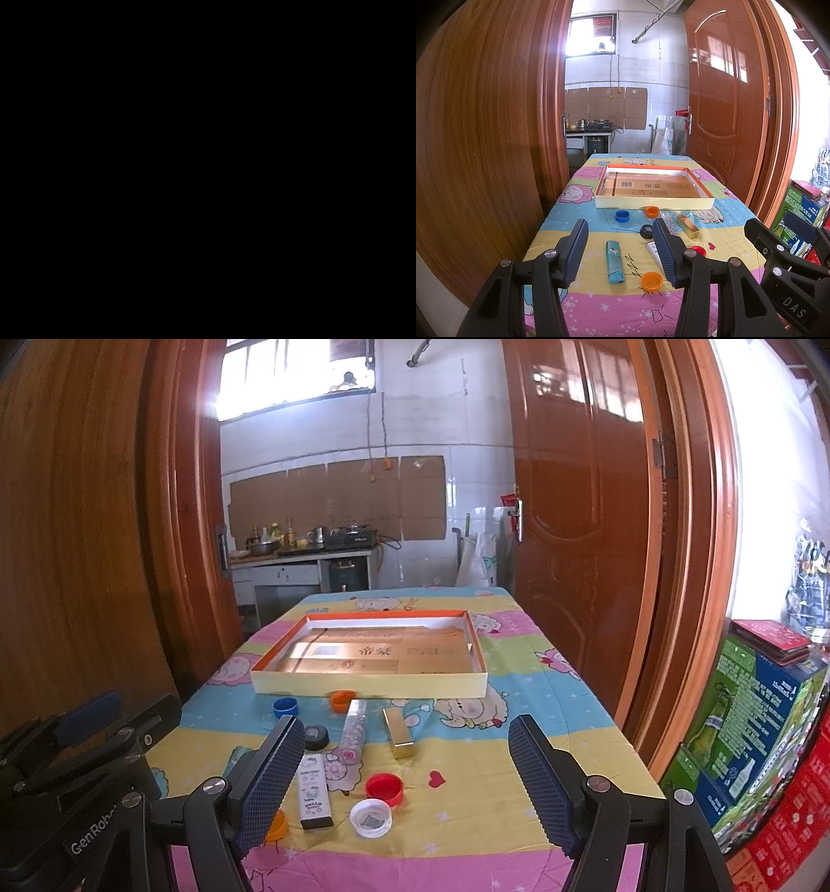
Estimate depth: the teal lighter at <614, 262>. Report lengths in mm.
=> 219
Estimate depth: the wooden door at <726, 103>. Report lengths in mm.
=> 700
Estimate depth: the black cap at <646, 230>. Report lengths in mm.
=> 285
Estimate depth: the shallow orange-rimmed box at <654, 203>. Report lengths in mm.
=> 361
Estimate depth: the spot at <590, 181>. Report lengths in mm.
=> 513
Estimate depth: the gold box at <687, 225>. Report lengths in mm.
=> 289
